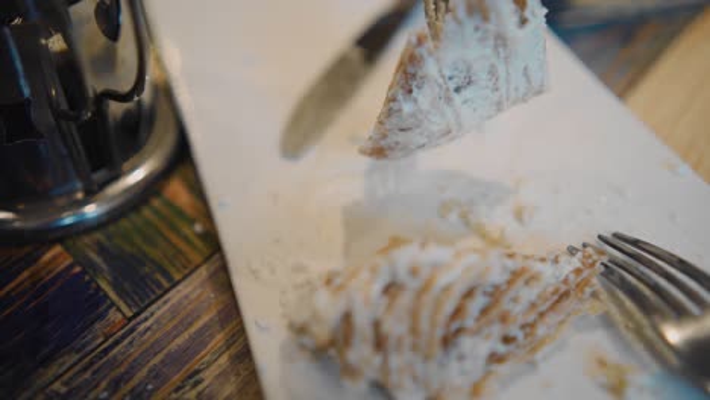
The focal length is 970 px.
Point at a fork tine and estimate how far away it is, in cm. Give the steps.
Location: (653, 287)
Edge pixels: (610, 256), (691, 314)
Span in pixels = sqrt((691 - 610)^2 + (314 - 256)^2) = 100 px
True span ≈ 3.8 cm
Depth = focal length * true span / span in pixels = 970 * 3.8 / 100 = 36.9 cm
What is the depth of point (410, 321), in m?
0.344
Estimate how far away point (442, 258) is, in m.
0.354
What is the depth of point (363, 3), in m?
0.486
